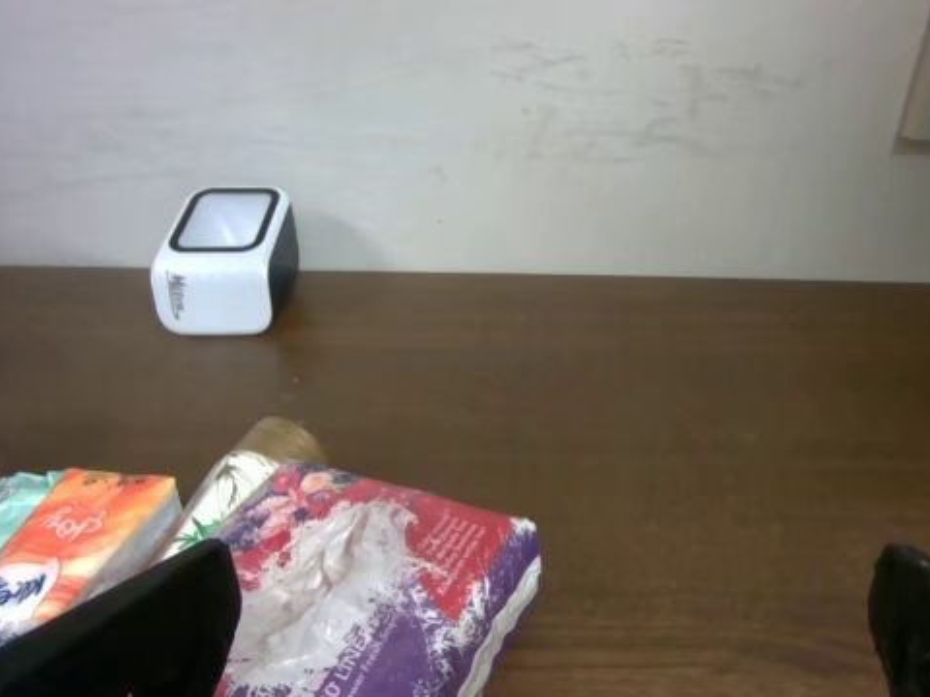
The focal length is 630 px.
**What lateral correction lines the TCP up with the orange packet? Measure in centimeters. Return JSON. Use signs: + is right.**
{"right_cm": -18.1}

